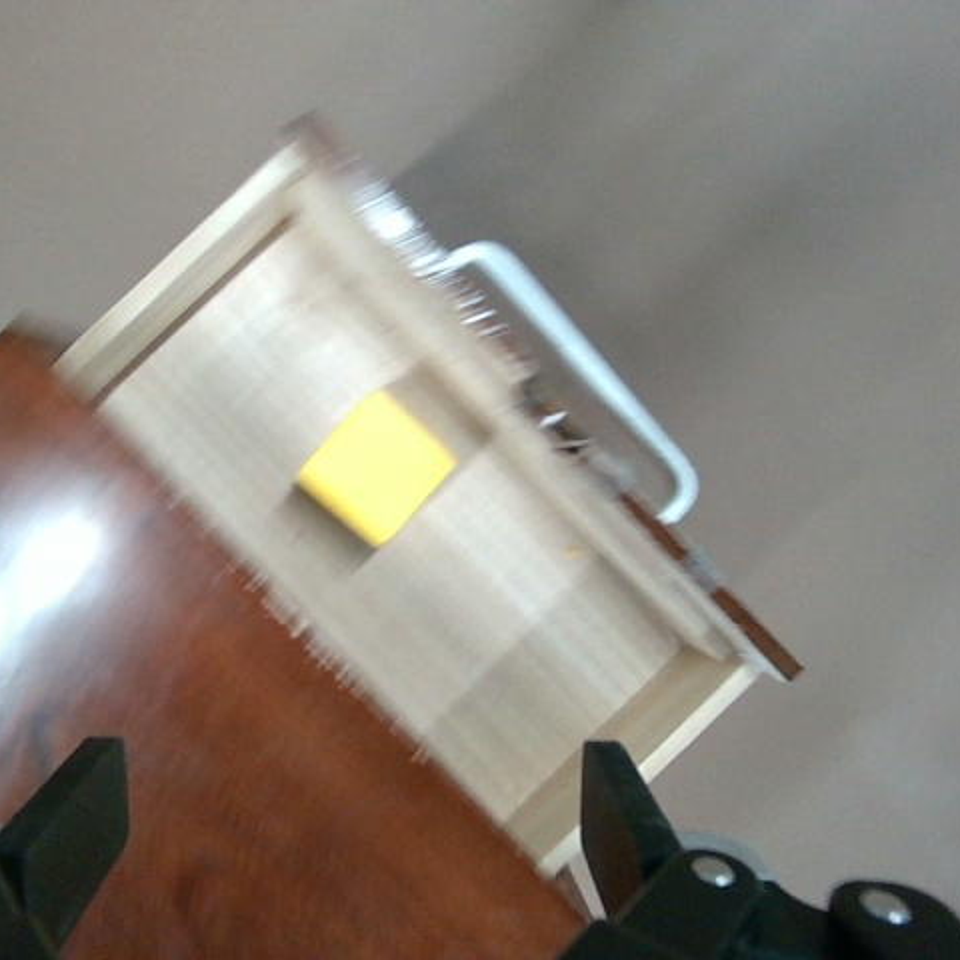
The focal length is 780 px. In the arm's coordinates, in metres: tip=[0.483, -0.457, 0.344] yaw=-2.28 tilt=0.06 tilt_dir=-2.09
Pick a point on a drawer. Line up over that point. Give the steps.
Drawer: pixel (531, 619)
Spot straight below the gripper: (357, 569)
Gap right in the image ≈ 0.093 m
Gap up in the image ≈ -0.031 m
Image right, in the arm's axes = (cos(yaw), sin(yaw)) = (cos(-2.28), sin(-2.28)) = (-0.651, -0.759)
Image up, in the arm's axes = (-sin(yaw), cos(yaw)) = (0.759, -0.651)
Move = gap right · image right + gap up · image up = 0.093 · (-0.651, -0.759) + (-0.031) · (0.759, -0.651) = (-0.084, -0.050) m
Target = tip + move = (0.483, -0.457) + (-0.084, -0.050) = (0.399, -0.507) m
Length of the move = √((-0.084)² + (-0.050)²) = 0.098 m
Lined up to begin with (within 0.02 m)? 0.098 ≥ 0.02, so no
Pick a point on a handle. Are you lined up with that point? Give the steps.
Handle: pixel (501, 265)
Spot straight below the gripper: (357, 569)
Gap right in the image ≈ 0.073 m
Gap up in the image ≈ 0.152 m
Image right, in the arm's axes = (cos(yaw), sin(yaw)) = (cos(-2.28), sin(-2.28)) = (-0.651, -0.759)
Image up, in the arm's axes = (-sin(yaw), cos(yaw)) = (0.759, -0.651)
Move = gap right · image right + gap up · image up = 0.073 · (-0.651, -0.759) + 0.152 · (0.759, -0.651) = (0.068, -0.154) m
Target = tip + move = (0.483, -0.457) + (0.068, -0.154) = (0.551, -0.611) m
Length of the move = √(0.068² + (-0.154)²) = 0.168 m
Lined up (within 0.02 m)? 0.168 ≥ 0.02, so no
